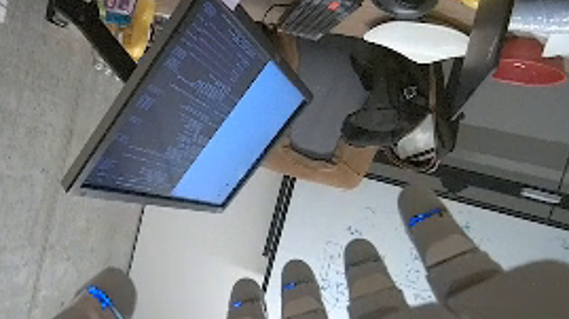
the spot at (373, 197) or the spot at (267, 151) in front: spot at (267, 151)
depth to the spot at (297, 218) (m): 2.10
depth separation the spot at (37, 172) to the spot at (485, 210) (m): 0.41
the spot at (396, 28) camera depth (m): 1.14
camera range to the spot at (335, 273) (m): 2.03
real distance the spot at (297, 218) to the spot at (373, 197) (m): 0.32
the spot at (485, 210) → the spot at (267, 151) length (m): 1.07
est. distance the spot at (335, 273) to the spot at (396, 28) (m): 1.14
